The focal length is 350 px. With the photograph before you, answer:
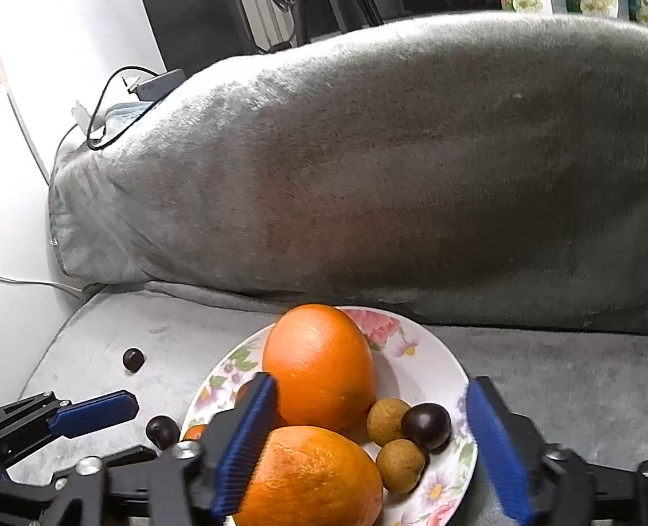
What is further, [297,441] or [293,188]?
[293,188]

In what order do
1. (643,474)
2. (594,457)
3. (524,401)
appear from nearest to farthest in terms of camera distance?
(643,474)
(594,457)
(524,401)

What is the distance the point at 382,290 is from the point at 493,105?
0.475 ft

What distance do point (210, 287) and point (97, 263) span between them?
0.209 m

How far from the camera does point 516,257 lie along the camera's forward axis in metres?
0.184

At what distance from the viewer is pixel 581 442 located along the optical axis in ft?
0.443

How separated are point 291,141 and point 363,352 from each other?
0.402 ft

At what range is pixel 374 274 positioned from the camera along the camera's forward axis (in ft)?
0.763

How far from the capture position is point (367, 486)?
120 mm

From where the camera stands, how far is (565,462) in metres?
0.056

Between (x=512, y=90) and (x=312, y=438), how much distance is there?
6.90 inches

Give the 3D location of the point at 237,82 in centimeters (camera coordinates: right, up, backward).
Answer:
(-5.6, 11.1, -19.3)

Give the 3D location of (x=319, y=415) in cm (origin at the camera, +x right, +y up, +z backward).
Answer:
(-0.4, -7.7, -16.8)

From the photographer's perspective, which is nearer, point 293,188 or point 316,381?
point 316,381

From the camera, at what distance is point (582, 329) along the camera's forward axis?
186 mm

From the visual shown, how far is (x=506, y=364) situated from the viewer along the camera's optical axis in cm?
19.4

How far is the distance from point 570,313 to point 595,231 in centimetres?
6.2

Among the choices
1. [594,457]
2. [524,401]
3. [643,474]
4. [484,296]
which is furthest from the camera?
[484,296]

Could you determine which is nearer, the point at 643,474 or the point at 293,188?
the point at 643,474

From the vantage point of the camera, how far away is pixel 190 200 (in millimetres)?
254

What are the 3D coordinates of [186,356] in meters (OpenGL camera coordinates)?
(-0.129, -0.083, -0.301)

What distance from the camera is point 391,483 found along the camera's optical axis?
0.464 feet

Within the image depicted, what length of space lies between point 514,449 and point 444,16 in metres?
0.185
